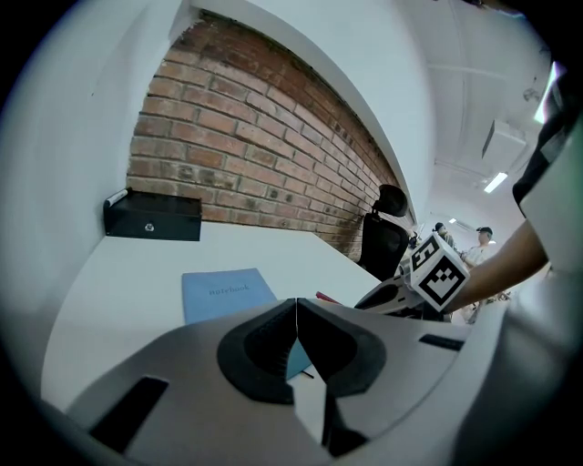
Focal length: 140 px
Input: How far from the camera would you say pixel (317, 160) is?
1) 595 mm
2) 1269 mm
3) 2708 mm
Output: 1
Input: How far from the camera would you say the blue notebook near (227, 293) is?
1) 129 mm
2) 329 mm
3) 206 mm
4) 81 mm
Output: 3
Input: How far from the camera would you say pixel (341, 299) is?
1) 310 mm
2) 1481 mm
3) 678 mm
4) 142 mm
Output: 1
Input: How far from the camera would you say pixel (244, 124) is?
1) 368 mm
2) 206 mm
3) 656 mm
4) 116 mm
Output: 1
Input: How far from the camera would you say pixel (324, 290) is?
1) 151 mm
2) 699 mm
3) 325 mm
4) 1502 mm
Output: 3
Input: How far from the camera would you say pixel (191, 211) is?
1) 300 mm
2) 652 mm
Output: 1
